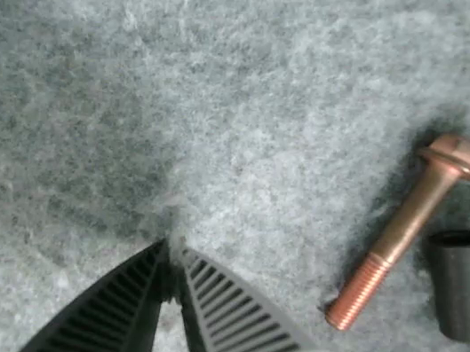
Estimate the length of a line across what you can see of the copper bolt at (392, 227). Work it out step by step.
True size ~ 7.1 cm
Opposite edges: (329, 304), (467, 139)
Size in pixels = sqrt((467 - 329)**2 + (304 - 139)**2) = 215 px
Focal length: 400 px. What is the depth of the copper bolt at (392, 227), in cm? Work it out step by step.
Distance = focal length * true size / size in pixels = 400 * 7.1 / 215 = 13.2 cm
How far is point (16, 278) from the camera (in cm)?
14.2
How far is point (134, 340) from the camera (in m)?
0.093
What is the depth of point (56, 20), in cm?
13.1
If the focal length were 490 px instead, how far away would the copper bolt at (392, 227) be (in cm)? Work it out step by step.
Distance = focal length * true size / size in pixels = 490 * 7.1 / 215 = 16.2 cm
